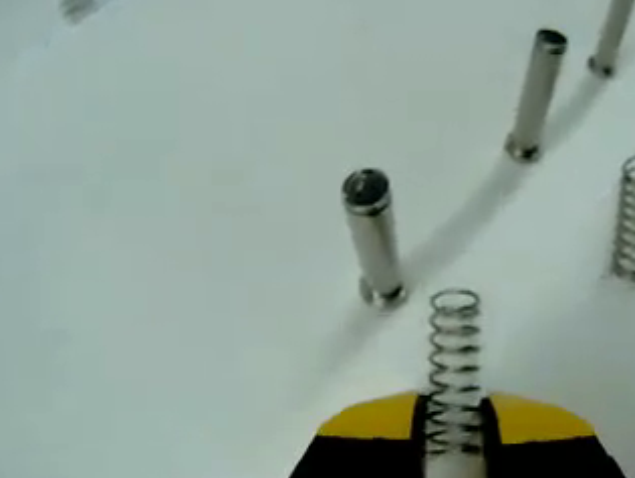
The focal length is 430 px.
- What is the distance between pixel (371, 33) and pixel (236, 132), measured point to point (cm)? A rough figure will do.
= 10
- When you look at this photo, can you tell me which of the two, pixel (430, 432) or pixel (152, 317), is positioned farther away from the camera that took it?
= pixel (152, 317)
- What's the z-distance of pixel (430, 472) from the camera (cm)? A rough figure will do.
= 11
